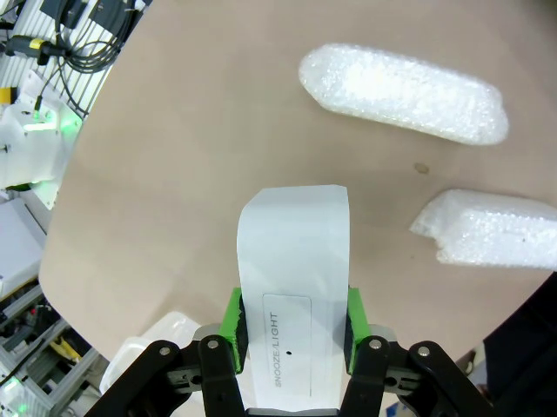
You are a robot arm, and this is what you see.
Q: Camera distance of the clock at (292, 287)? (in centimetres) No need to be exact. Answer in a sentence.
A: The depth of the clock at (292, 287) is 12 cm.
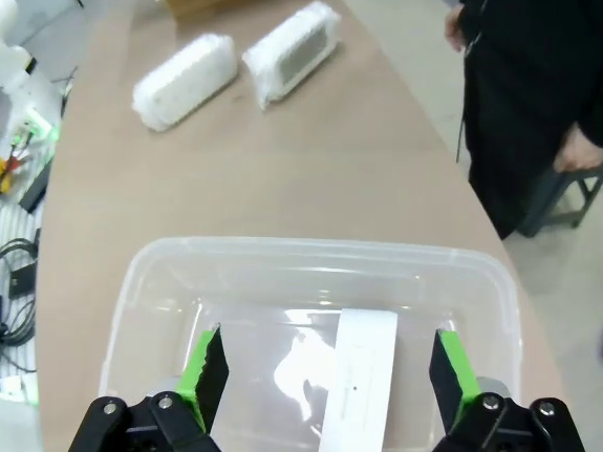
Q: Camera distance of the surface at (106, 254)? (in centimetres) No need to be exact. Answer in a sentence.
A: The depth of the surface at (106, 254) is 46 cm.
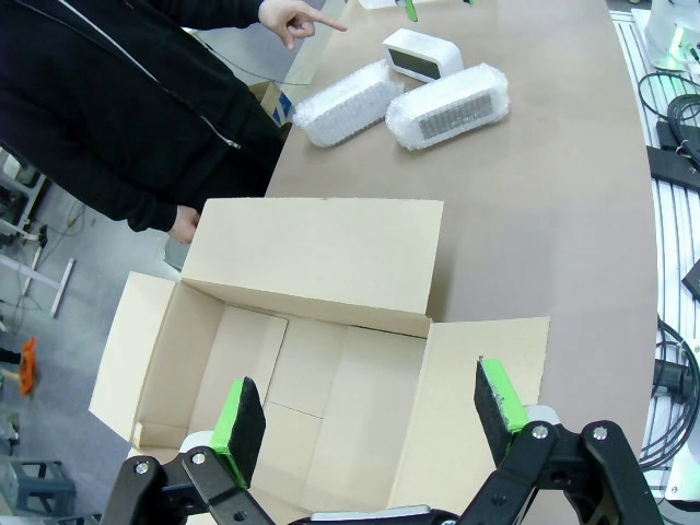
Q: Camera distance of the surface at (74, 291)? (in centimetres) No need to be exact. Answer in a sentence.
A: The depth of the surface at (74, 291) is 255 cm.
